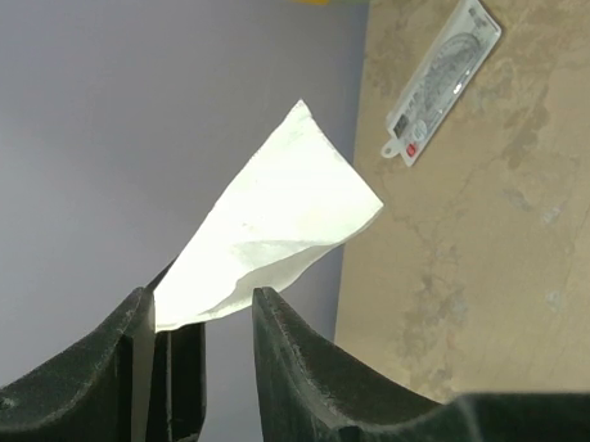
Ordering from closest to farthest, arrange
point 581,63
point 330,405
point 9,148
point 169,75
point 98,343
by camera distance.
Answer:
point 330,405, point 98,343, point 581,63, point 9,148, point 169,75

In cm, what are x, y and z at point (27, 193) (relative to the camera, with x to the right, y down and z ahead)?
(-33.0, -3.5, 65.0)

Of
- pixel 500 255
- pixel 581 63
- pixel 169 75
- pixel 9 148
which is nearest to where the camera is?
pixel 581 63

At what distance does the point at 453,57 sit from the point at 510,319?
0.273 meters

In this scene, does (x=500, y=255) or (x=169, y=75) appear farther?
(x=169, y=75)

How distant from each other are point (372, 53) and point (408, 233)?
25.4cm

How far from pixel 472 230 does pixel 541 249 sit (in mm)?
82

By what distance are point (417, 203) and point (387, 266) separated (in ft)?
0.292

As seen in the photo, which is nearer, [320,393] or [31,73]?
[320,393]

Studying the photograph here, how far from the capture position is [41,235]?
26.00 inches

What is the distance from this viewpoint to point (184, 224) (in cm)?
73.0

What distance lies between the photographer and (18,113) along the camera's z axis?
640mm

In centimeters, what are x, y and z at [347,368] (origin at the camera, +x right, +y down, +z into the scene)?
(0.8, 2.4, 9.2)

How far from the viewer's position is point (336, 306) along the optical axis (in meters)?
0.820

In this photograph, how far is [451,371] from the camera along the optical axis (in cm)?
58.4

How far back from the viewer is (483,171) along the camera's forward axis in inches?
22.19

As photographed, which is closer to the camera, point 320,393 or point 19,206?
point 320,393

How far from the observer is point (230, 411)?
2.575 feet

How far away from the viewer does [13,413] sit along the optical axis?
6.4 centimetres

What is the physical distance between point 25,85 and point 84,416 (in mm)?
677

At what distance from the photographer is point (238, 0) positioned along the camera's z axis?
2.407 ft

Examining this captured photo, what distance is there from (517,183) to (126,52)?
1.539 feet

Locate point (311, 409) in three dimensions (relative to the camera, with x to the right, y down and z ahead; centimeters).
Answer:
(0.2, 2.4, 7.2)
